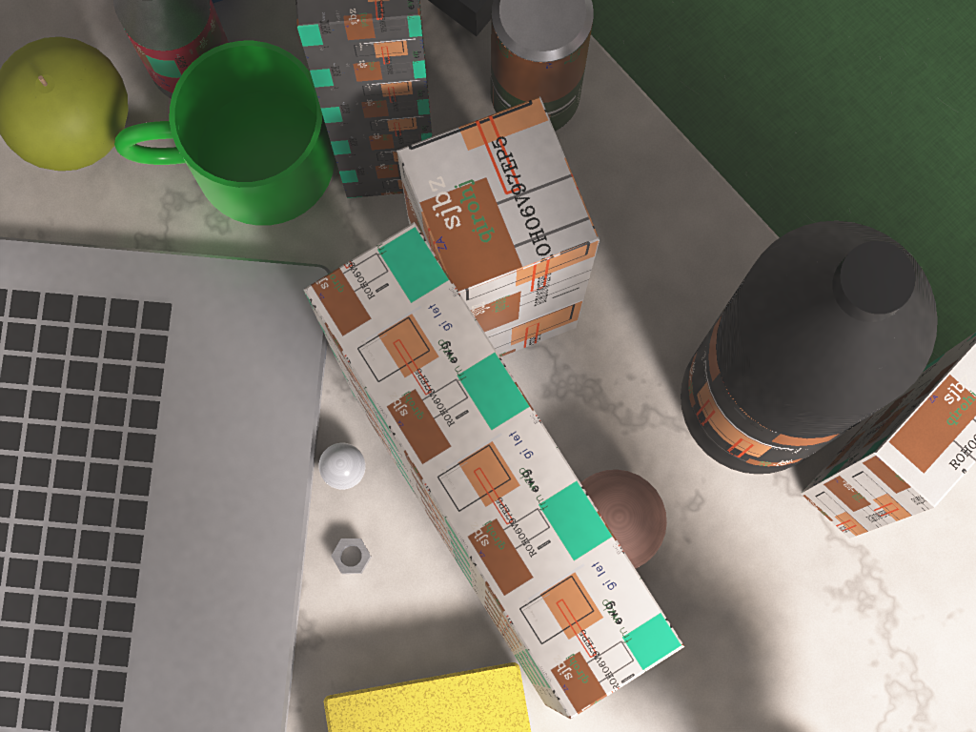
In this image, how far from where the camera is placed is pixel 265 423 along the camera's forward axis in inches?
38.69

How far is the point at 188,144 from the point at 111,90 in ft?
0.169

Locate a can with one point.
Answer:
(539,54)

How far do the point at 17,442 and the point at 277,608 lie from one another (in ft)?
0.575

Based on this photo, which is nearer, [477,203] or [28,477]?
[477,203]

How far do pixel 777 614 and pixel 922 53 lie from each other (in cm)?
87.0

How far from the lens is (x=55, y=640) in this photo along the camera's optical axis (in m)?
0.961

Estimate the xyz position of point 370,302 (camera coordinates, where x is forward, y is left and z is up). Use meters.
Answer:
(0.712, 0.048, 0.026)

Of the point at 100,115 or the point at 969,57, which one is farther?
the point at 969,57

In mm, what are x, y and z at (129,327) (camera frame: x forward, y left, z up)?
(992, 205, 22)

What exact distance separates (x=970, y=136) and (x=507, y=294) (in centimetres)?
96.1

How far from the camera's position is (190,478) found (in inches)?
38.48

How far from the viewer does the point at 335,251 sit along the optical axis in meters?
1.013

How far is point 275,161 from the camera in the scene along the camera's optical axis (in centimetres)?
101.8

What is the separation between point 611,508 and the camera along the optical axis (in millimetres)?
931

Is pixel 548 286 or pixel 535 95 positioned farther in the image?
pixel 535 95

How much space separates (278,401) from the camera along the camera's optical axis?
0.985m

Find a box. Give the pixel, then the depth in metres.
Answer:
[504, 222], 0.800 metres

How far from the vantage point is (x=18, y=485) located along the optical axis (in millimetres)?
976
